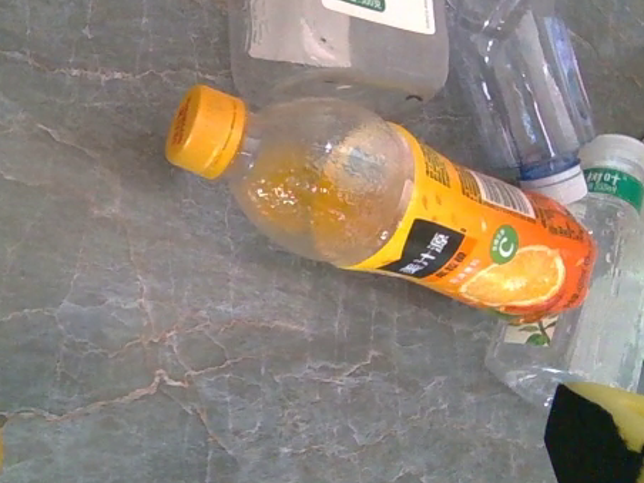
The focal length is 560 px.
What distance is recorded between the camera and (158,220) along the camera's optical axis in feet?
0.704

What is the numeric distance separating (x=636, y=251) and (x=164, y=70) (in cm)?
25.8

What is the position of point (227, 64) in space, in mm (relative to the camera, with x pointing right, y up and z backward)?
(-41, 77, -237)

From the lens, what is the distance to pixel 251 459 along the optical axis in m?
0.233

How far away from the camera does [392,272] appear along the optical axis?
0.234 m

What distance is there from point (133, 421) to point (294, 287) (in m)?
0.087

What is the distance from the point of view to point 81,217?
0.646ft

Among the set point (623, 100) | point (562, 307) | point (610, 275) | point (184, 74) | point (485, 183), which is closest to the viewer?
point (184, 74)

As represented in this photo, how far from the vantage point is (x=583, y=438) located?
0.087 metres

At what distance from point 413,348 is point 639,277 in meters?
0.125

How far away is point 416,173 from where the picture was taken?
0.691 feet

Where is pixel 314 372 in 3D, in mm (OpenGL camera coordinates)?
(-4, -58, -254)

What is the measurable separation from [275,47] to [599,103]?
0.305 metres

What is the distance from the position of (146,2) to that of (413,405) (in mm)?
225

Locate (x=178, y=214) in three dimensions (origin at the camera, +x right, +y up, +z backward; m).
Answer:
(-0.057, 0.011, -0.220)

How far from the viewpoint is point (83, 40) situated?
7.86 inches

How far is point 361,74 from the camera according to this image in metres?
0.213

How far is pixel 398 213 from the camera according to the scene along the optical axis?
0.208 meters

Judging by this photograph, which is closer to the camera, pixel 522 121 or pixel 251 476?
pixel 251 476

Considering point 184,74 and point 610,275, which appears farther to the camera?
point 610,275

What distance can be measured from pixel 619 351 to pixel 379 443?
12.6 centimetres

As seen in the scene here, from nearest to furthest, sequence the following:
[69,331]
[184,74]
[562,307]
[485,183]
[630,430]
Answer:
[630,430], [69,331], [184,74], [485,183], [562,307]

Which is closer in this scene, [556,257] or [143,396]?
[143,396]
